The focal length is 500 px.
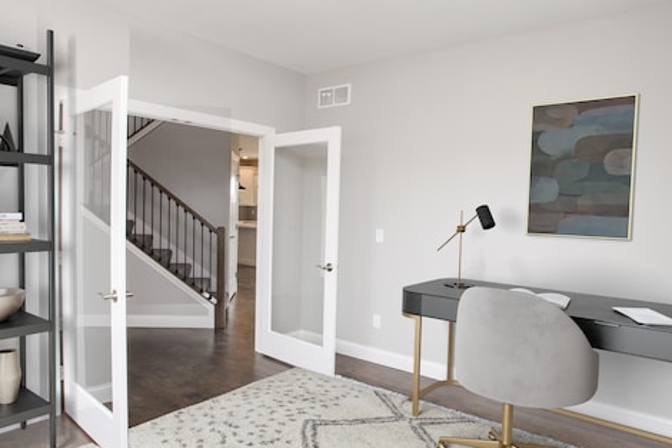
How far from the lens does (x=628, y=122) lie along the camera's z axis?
124 inches

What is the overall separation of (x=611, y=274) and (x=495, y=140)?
1.21 m

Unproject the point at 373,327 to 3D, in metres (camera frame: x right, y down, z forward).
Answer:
(0.33, 0.91, 4.42)

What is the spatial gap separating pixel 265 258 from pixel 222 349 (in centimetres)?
102

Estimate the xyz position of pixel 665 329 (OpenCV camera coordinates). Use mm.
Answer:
(1549, 499, 2366)

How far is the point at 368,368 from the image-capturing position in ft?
13.9

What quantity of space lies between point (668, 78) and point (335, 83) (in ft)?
8.52

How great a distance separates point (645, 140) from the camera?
310 centimetres

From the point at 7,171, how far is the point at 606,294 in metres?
3.74

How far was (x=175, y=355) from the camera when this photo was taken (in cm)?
448

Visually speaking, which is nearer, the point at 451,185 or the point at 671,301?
the point at 671,301

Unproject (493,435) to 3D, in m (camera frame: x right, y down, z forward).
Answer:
(0.88, 1.19, 2.80)

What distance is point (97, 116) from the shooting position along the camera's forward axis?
277 cm

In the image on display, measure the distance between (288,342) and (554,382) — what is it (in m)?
2.44

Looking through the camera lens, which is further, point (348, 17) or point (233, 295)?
point (233, 295)

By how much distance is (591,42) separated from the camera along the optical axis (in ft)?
10.8

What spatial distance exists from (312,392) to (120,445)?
4.60 ft

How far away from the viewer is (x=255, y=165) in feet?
35.4

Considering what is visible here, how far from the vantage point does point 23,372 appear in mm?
2923

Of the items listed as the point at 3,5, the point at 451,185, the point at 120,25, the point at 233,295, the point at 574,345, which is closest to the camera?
the point at 574,345

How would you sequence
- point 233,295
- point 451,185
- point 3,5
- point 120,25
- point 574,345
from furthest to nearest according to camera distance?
point 233,295 > point 451,185 > point 120,25 > point 3,5 > point 574,345

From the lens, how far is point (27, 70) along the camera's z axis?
8.27 feet
